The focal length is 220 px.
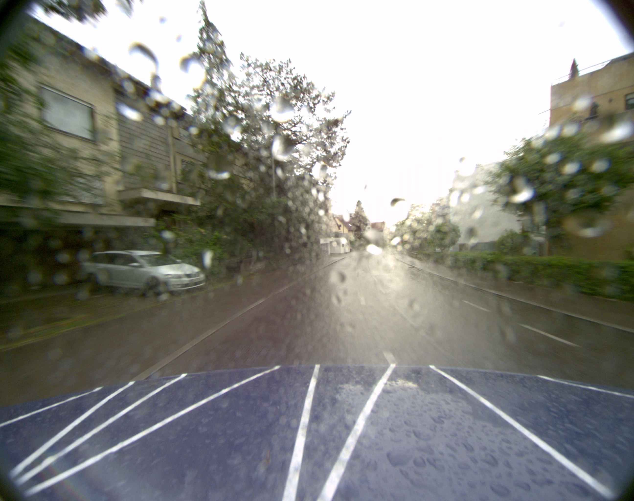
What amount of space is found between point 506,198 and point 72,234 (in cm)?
1850

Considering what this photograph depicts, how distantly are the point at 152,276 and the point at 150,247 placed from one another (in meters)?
3.34

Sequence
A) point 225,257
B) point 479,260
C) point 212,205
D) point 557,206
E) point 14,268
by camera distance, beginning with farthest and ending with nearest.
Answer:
1. point 212,205
2. point 225,257
3. point 479,260
4. point 14,268
5. point 557,206

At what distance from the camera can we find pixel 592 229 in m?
9.30

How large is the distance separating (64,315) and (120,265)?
235cm

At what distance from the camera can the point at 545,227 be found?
813 cm

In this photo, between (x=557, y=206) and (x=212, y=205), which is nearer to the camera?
(x=557, y=206)

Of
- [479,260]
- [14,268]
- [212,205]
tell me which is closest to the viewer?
[14,268]

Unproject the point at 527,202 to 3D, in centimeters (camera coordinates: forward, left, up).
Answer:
(792, -745, 178)

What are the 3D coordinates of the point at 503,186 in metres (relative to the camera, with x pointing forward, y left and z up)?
(7.73, -6.43, 2.31)

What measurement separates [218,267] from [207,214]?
29.9 ft

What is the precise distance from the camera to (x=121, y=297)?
7.76 m

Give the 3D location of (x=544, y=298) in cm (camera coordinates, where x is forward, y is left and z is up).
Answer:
(752, -764, -154)

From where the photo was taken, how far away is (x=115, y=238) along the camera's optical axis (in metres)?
10.7

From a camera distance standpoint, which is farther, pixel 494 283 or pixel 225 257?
pixel 225 257

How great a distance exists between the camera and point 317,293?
867 cm

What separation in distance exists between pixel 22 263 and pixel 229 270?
7328 mm

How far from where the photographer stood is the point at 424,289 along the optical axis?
888 cm

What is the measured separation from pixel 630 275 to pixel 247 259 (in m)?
14.7

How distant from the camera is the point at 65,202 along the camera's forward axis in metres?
6.03

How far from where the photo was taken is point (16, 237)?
26.0 feet

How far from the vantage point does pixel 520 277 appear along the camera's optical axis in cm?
862
